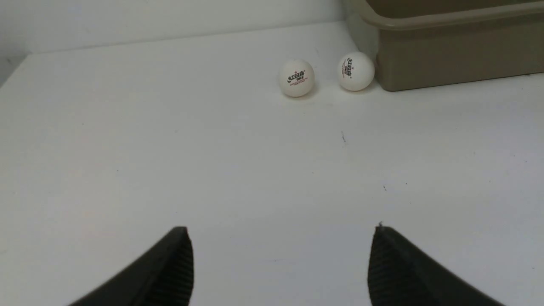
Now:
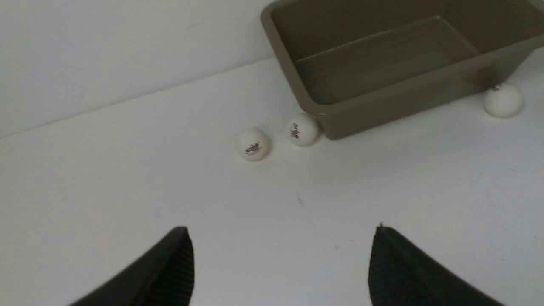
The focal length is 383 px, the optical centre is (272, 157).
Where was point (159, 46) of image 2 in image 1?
out of view
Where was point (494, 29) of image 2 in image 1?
out of view
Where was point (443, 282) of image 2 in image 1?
on the gripper
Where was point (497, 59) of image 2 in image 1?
out of view
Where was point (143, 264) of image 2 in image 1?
on the gripper
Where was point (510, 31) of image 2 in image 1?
out of view
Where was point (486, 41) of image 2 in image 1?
out of view
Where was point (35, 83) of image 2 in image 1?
out of view
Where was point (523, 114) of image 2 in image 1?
out of view
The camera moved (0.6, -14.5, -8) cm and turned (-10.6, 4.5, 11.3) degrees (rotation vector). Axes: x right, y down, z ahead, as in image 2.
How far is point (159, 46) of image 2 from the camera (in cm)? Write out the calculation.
Match in image 1: out of view, so can't triangulate
Estimated depth ~ 55.2 cm
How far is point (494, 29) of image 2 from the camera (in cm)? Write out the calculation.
Match in image 1: out of view, so can't triangulate
Estimated depth ~ 50.1 cm
